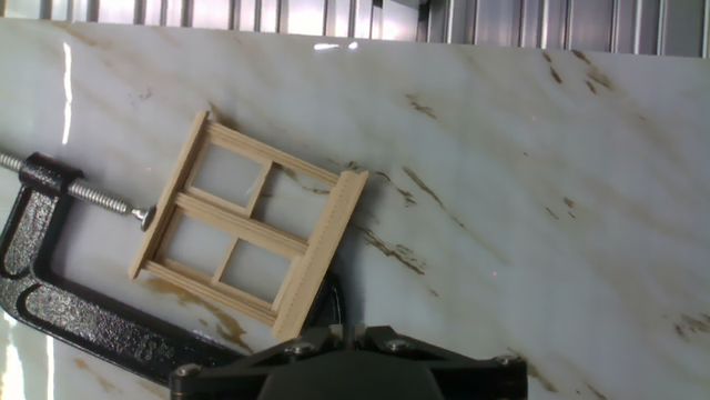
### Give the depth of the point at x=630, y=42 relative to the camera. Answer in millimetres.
About 433 millimetres

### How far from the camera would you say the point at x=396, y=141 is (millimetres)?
About 428 millimetres

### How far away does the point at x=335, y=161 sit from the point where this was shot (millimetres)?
About 428 millimetres

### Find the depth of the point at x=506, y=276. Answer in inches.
About 16.9 inches

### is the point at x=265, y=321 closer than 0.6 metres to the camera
Yes

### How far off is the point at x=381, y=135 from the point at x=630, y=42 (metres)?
About 0.229 metres

